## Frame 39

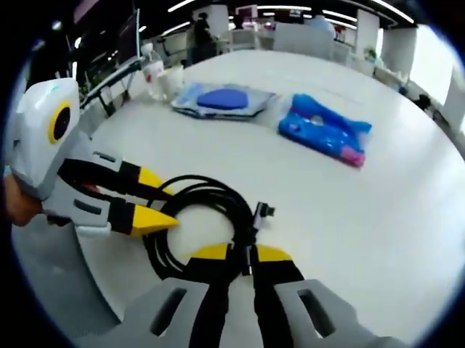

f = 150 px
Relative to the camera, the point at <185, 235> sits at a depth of 13.7 cm.
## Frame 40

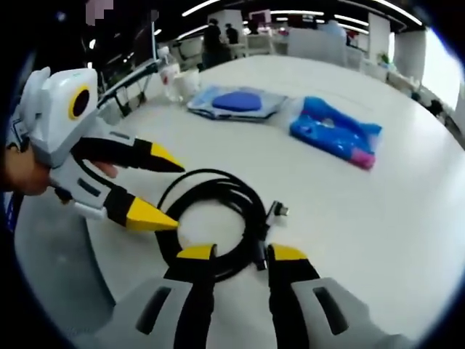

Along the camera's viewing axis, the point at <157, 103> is 43.9 cm out.
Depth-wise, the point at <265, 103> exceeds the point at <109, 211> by 18.1 cm.
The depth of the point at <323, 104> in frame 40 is 18.4 cm.
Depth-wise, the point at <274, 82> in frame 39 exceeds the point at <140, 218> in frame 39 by 23.3 cm.
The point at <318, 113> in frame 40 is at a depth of 19.5 cm.
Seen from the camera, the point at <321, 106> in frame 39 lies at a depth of 18.5 cm.
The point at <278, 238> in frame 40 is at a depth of 12.8 cm.
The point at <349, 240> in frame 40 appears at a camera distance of 11.0 cm.
